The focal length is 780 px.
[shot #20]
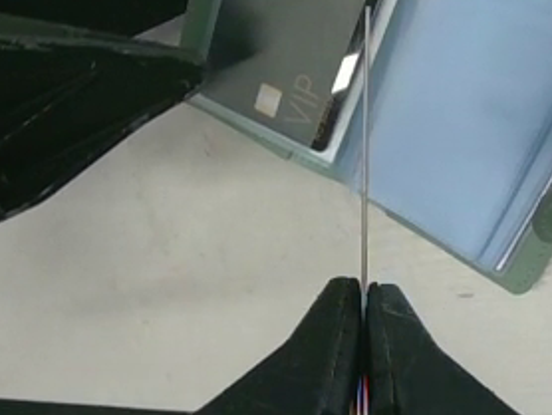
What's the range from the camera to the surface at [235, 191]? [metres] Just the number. 0.328
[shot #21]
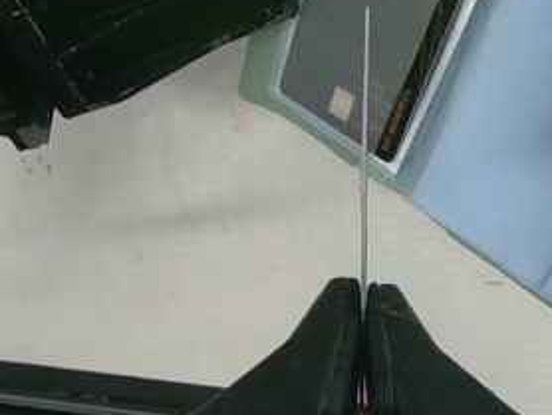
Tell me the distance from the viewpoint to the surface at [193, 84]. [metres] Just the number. 0.328
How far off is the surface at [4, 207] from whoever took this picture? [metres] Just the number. 0.441
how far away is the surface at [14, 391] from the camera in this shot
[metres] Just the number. 0.498
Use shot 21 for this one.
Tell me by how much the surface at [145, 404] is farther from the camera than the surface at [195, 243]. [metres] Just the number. 0.064
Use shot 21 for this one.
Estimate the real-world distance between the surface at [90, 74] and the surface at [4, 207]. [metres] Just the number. 0.201
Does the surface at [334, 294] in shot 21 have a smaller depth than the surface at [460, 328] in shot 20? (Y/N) Y
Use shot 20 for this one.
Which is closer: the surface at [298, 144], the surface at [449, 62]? surface at [449, 62]
